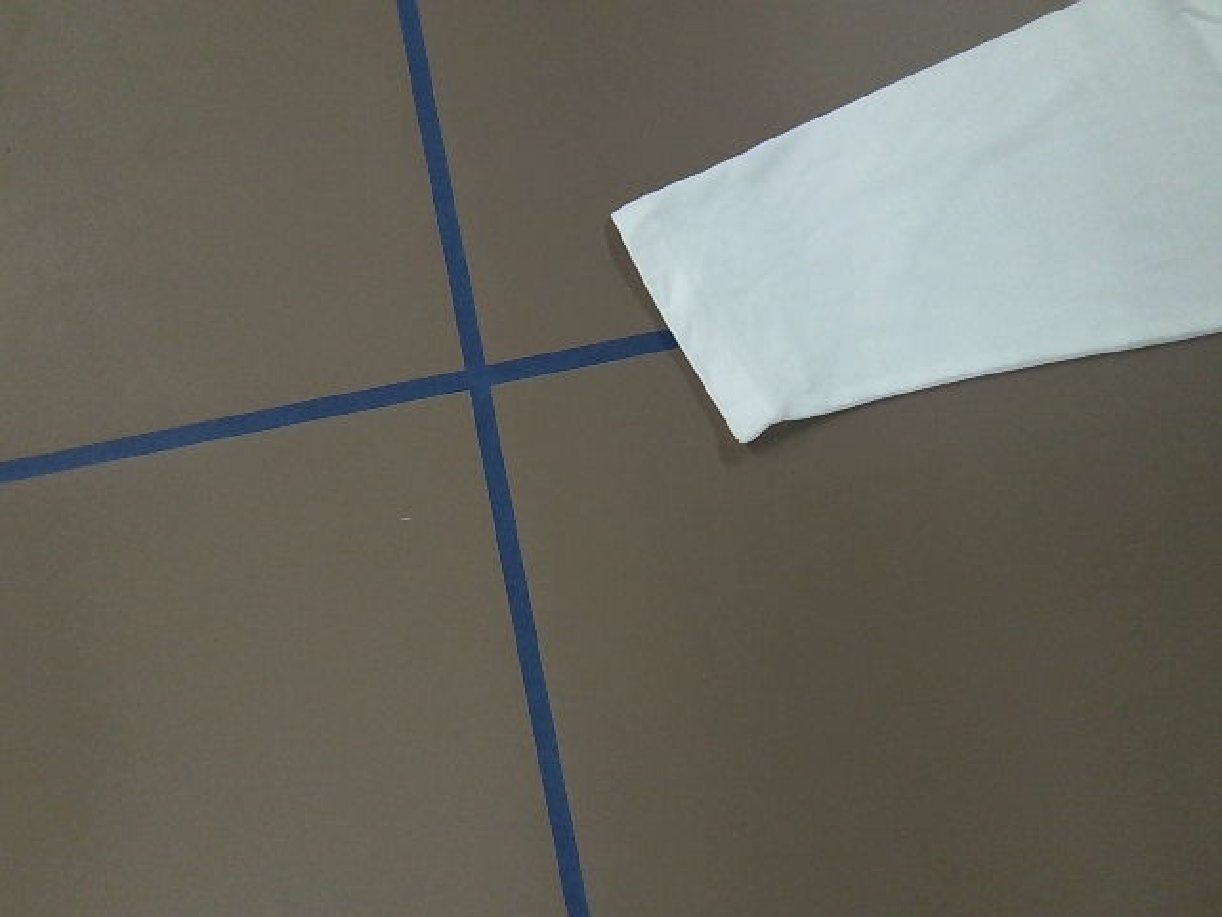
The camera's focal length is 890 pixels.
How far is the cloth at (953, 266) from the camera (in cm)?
43.5
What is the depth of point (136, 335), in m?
0.430
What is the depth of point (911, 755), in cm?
40.7
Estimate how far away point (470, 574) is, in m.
0.418
